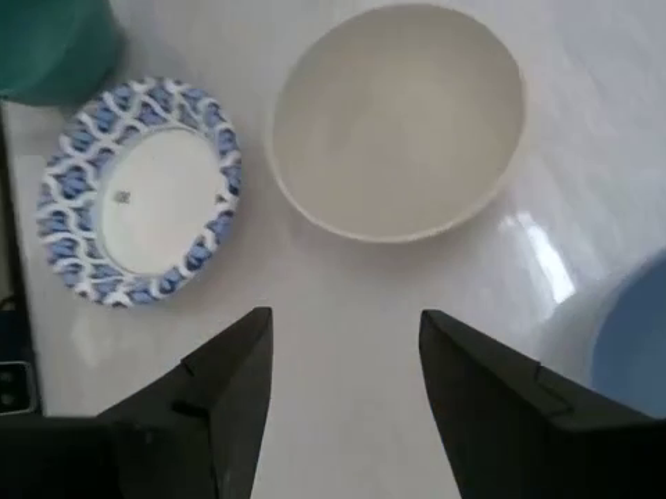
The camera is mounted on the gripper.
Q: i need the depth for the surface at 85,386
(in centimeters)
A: Estimated at 36cm.
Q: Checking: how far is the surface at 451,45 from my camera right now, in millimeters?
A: About 296mm from the camera.
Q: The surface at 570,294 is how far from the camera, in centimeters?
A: Estimated at 28cm.
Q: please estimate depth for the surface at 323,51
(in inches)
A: It's roughly 12in from the lens.
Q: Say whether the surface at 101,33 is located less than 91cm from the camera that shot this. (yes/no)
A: yes
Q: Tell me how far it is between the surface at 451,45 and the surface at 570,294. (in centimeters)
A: I'd say 17cm.
